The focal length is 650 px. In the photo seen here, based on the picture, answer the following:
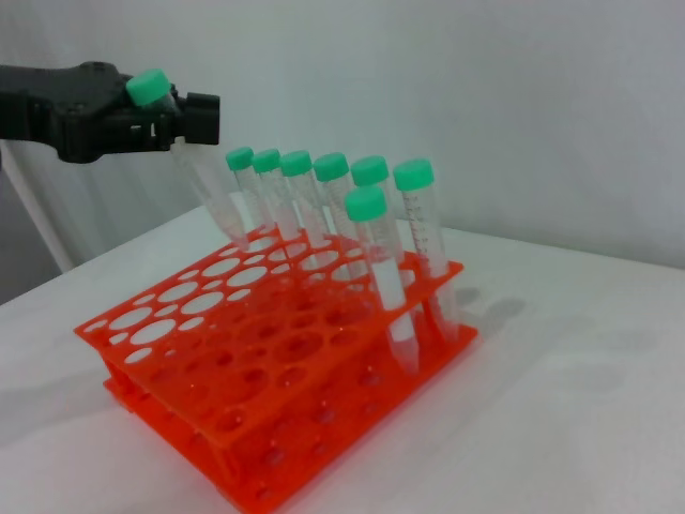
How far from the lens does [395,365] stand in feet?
1.273

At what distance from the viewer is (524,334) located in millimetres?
404

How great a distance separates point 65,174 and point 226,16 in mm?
709

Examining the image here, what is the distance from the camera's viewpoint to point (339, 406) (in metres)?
0.368

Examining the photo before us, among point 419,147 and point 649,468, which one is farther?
point 419,147

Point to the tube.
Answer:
[198, 165]

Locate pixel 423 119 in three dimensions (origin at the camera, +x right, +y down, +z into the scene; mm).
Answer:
(61, -116, 539)

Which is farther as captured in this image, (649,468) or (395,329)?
(395,329)

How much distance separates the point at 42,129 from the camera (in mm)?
347

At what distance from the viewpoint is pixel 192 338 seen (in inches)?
15.50

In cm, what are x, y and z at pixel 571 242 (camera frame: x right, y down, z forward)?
(16.8, -1.2, 49.4)

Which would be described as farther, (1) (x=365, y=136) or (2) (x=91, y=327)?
(1) (x=365, y=136)

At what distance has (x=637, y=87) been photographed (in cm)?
40.4

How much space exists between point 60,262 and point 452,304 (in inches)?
50.90

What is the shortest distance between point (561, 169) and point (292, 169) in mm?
194

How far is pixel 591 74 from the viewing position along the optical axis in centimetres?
42.1

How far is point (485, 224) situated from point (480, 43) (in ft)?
0.495

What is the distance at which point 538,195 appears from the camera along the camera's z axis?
49.4 cm
